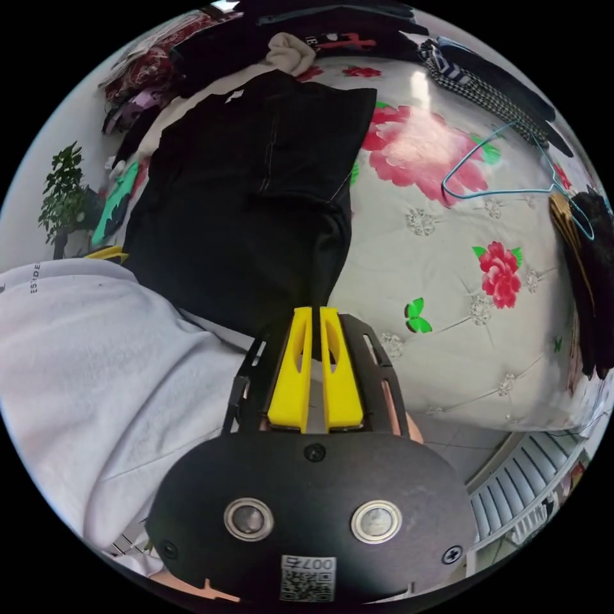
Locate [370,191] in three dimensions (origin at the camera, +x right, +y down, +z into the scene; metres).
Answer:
(0.067, -0.133, 0.162)

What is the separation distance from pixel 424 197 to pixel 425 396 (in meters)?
0.218

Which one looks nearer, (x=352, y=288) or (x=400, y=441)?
(x=400, y=441)

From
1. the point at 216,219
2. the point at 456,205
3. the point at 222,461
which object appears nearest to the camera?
the point at 222,461

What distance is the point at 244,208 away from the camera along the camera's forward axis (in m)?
0.194

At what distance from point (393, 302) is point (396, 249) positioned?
5.4cm

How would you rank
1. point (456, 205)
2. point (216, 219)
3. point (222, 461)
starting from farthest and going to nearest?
point (216, 219), point (456, 205), point (222, 461)

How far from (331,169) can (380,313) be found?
0.164 meters

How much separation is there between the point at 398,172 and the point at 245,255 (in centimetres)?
20.5

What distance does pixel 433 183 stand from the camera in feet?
0.463

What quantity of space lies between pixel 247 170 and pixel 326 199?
12.2cm

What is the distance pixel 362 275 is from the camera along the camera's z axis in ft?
0.565

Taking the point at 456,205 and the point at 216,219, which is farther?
the point at 216,219

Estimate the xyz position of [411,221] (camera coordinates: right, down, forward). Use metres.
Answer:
(0.106, -0.097, 0.155)

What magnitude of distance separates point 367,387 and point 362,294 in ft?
0.396

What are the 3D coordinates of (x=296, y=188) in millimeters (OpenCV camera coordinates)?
(-14, -140, 171)

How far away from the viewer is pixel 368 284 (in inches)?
6.75

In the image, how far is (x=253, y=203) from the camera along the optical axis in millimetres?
190

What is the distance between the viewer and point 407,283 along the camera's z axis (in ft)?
0.529

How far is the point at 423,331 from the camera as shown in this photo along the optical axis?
0.523 feet

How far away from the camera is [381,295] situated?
0.169 m

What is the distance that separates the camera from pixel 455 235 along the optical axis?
14.2 centimetres
